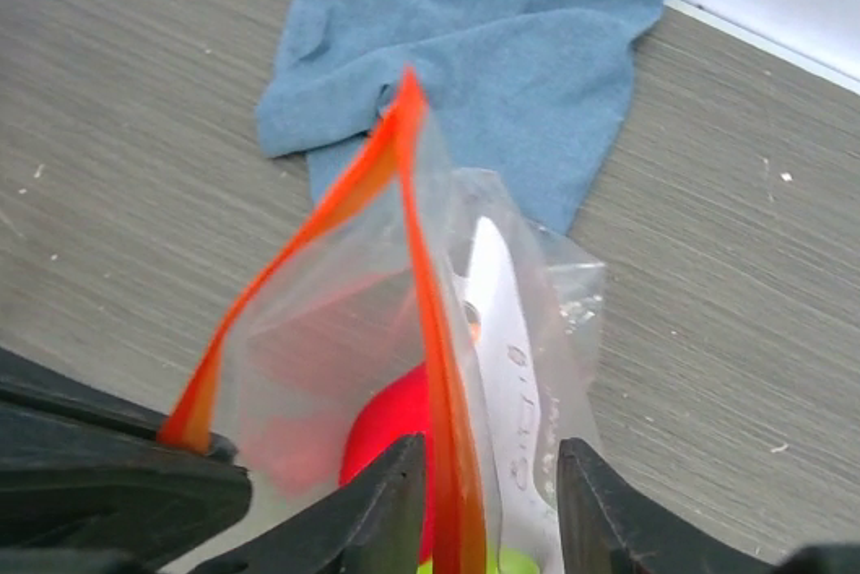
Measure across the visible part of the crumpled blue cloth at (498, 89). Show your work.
Actual size ≈ 26.0 cm
Edges: (275, 60), (628, 107)
Size in the image = √((628 − 275)² + (107 − 60)²) = 356 px
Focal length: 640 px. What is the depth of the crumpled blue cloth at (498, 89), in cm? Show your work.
Distance = focal length × actual size ÷ size in the image = 640 × 26.0 ÷ 356 = 46.7 cm
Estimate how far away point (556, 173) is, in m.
0.430
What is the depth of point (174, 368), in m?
0.395
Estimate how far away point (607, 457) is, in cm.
40.4
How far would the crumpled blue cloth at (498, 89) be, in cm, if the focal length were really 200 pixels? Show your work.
Distance = focal length × actual size ÷ size in the image = 200 × 26.0 ÷ 356 = 14.6 cm
